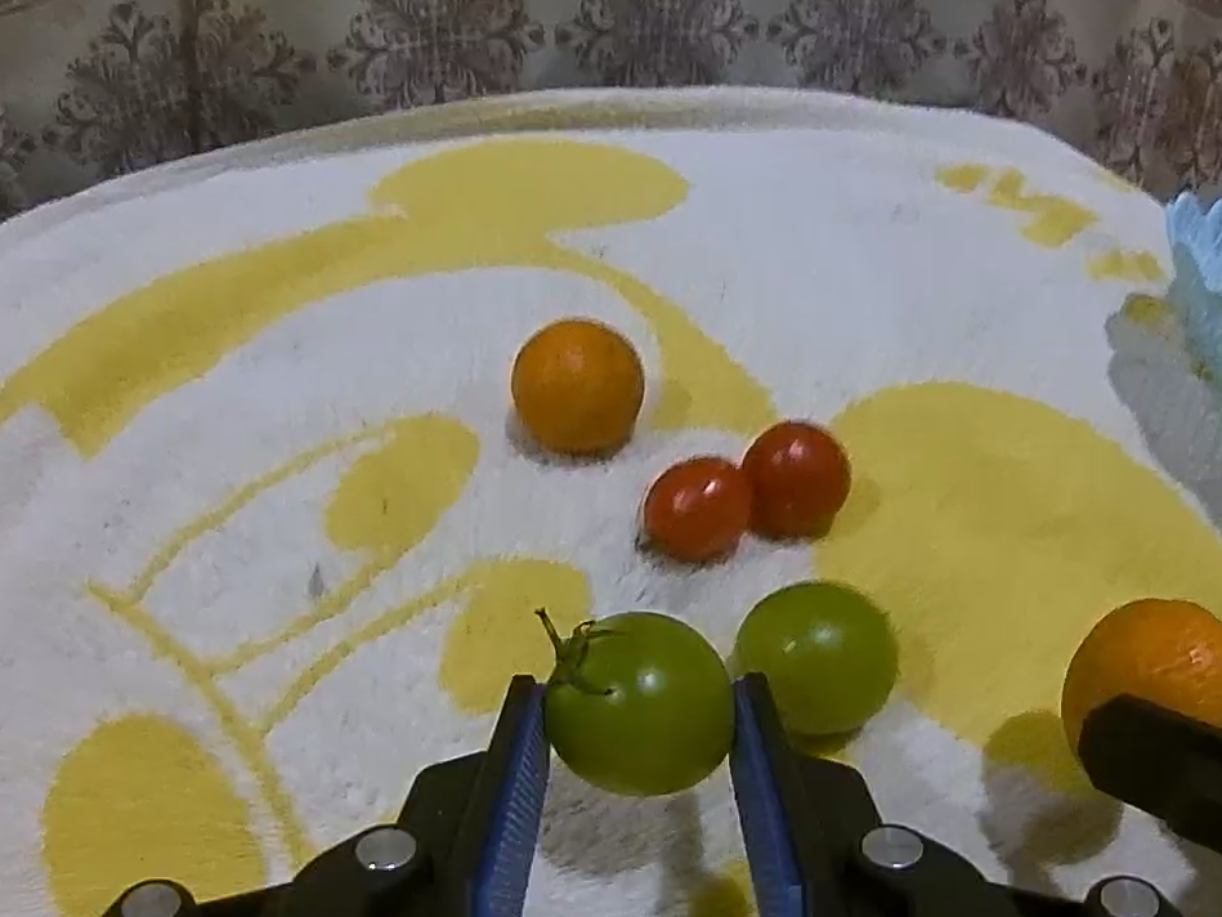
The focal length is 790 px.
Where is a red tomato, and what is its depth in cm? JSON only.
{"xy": [800, 474], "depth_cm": 20.0}
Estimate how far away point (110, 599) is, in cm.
18.0
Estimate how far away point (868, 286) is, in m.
0.302
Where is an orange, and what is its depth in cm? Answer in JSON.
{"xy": [578, 381], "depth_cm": 21.6}
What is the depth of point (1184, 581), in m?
0.196
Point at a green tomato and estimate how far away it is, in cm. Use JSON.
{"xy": [635, 694], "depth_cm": 11.1}
